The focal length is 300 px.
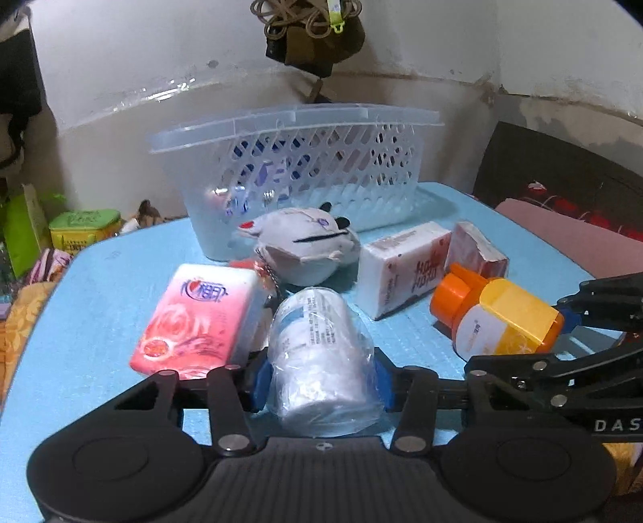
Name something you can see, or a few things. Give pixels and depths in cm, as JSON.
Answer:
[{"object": "wrapped roll", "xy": [322, 362], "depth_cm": 11.8}, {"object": "basket", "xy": [297, 121], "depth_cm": 20.3}, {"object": "pink tissue pack", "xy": [201, 318], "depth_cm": 14.5}]

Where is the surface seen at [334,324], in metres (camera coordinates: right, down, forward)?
(0.006, 0.018, 0.138)

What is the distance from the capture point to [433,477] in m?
0.05

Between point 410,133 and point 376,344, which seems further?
point 410,133

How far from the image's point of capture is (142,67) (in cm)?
65.3

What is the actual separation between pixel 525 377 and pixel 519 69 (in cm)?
142.2

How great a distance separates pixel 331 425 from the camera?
113 mm

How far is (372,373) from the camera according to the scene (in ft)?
0.42

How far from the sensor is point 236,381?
0.10m

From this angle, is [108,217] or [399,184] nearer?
[399,184]

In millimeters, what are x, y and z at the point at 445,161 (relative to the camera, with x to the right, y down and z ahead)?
(538, -533, 1133)

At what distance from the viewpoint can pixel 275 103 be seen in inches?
34.12

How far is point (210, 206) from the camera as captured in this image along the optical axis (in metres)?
0.23

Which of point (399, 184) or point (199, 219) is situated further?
point (399, 184)

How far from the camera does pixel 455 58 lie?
2.863ft

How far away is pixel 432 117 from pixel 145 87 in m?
0.96

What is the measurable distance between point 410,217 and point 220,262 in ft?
0.73

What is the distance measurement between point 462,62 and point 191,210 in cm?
128.6
